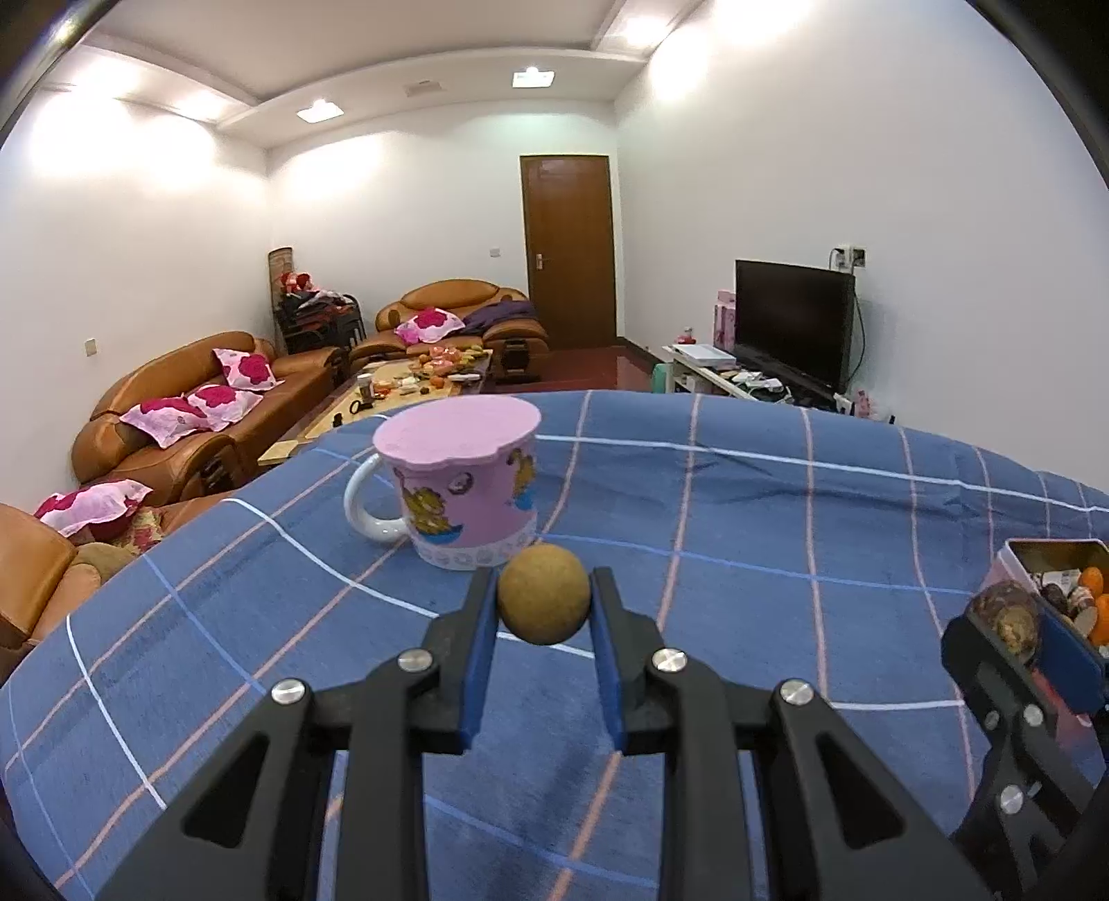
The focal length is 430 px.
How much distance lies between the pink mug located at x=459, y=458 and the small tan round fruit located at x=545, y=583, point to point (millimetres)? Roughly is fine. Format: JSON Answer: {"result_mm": 119}
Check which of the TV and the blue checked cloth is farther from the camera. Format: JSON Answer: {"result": "TV"}
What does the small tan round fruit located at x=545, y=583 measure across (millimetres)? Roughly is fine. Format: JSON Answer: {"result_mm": 24}
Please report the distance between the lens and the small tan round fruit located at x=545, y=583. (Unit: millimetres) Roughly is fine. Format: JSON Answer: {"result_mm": 105}
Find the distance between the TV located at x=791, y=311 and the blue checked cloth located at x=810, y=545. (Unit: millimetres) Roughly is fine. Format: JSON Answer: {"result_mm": 1625}
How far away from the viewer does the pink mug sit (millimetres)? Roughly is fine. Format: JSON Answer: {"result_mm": 211}
